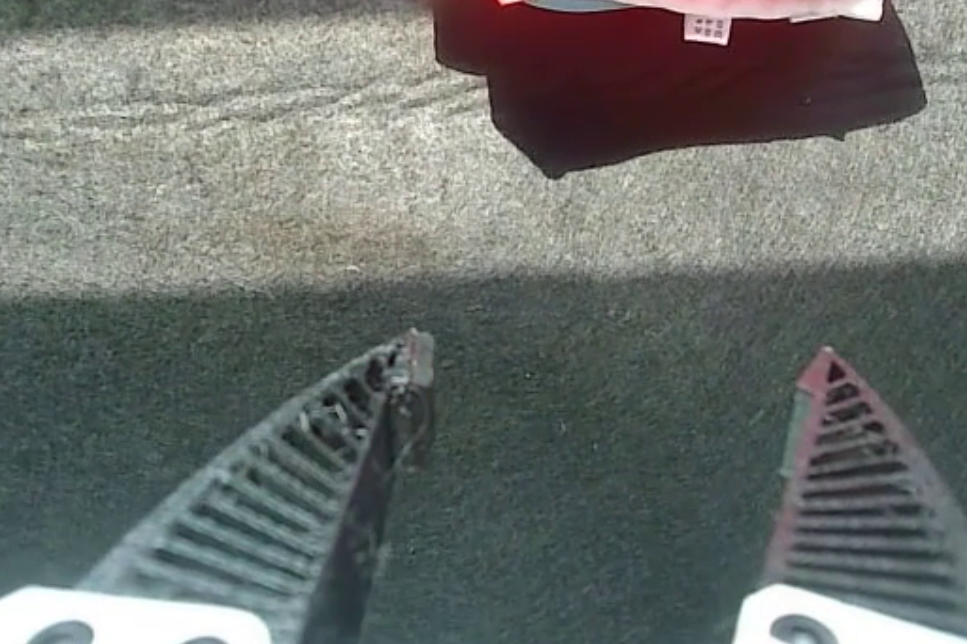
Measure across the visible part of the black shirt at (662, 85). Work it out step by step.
Actual span ≈ 15.8 cm
Opposite edges: (488, 80), (925, 95)
Span in the image = √((925 − 488)² + (95 − 80)²) = 437 px
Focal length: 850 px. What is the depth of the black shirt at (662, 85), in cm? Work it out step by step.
Distance = focal length × actual span / span in the image = 850 × 15.8 / 437 = 30.7 cm
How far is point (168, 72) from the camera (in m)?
0.299
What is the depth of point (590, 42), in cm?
30.6
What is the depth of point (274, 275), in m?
0.294
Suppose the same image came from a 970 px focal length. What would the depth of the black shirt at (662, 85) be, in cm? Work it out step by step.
Distance = focal length × actual span / span in the image = 970 × 15.8 / 437 = 35.1 cm
